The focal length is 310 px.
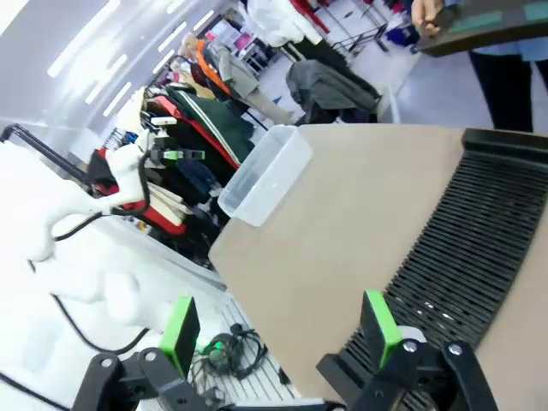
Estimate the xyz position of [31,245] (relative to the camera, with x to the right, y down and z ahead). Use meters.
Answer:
(-0.688, 0.093, 0.679)

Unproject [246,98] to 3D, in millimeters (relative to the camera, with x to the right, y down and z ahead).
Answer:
(-323, -1292, 3327)

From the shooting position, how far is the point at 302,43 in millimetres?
2221

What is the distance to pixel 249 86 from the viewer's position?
3244 mm

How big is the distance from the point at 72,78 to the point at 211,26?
206.34 inches

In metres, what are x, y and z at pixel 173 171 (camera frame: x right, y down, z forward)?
(-0.673, -0.271, 1.972)

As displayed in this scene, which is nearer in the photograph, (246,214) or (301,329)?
(301,329)

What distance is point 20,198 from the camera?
1.477 meters

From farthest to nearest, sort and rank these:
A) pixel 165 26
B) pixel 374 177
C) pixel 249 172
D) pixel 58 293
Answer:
pixel 165 26, pixel 249 172, pixel 58 293, pixel 374 177

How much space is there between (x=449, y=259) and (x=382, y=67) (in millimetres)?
3011

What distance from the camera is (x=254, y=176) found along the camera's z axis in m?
1.041

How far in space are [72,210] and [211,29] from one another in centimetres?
812.8

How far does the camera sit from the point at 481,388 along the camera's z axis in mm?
68

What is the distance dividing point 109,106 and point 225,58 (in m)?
4.233

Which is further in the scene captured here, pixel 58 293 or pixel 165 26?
pixel 165 26

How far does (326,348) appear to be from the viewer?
0.502m

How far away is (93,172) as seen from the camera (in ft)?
6.304

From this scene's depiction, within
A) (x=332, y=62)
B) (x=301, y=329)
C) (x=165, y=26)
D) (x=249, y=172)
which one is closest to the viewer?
(x=301, y=329)

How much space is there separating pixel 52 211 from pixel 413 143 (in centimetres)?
97.9

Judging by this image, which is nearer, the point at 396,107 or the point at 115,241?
the point at 115,241

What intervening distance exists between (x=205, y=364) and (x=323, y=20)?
4729mm

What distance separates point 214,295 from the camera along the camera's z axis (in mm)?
2196

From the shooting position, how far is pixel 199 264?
259.8cm
